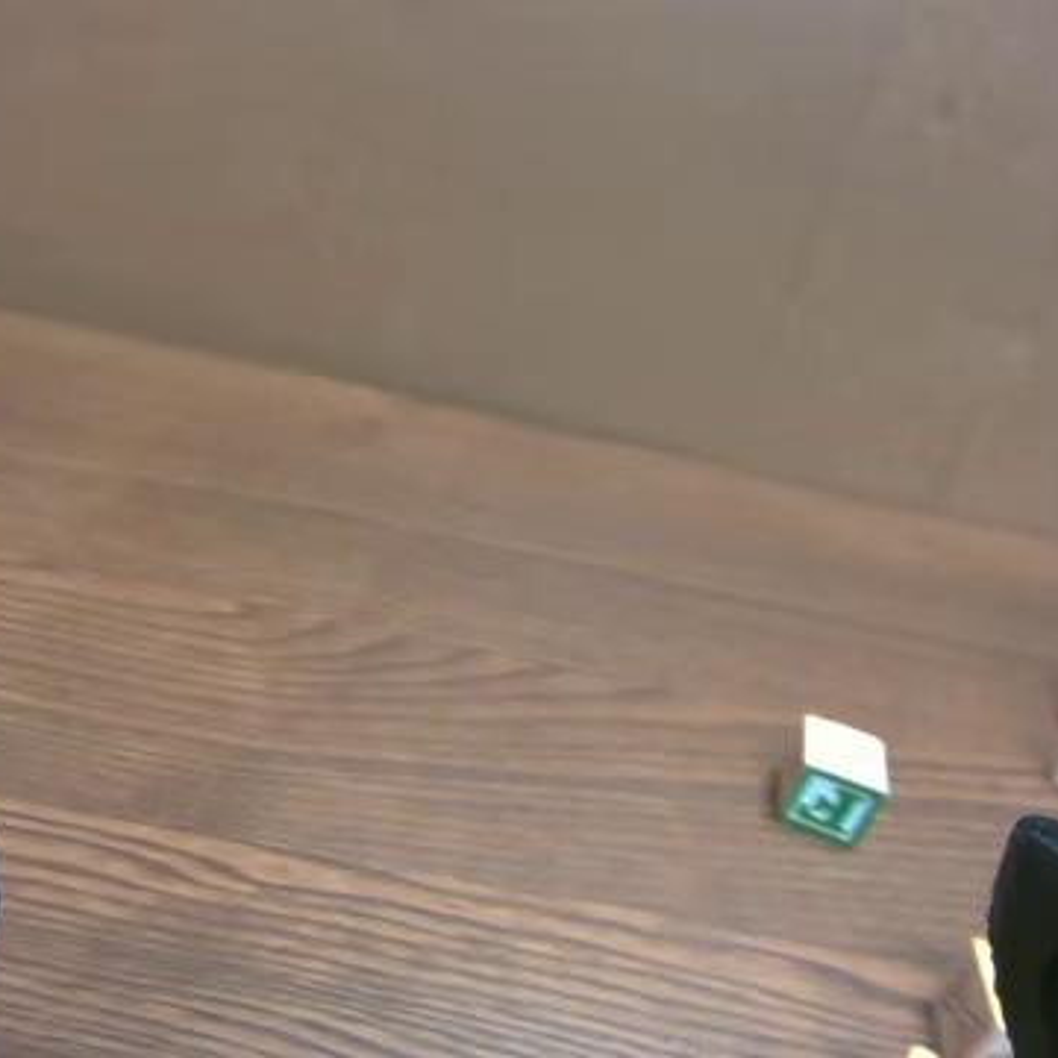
Length of the block near (839,792) (longest side), in centimeters? Roughly is fine. Answer in JSON.
Answer:
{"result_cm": 4}
I'm wondering whether the block near (839,792) is less wide than 6 centimetres. Answer in JSON.
Answer:
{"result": true}
please estimate depth for the block near (839,792)
I need it in centimeters. Roughly is fine. Answer in JSON.
Answer:
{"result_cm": 34}
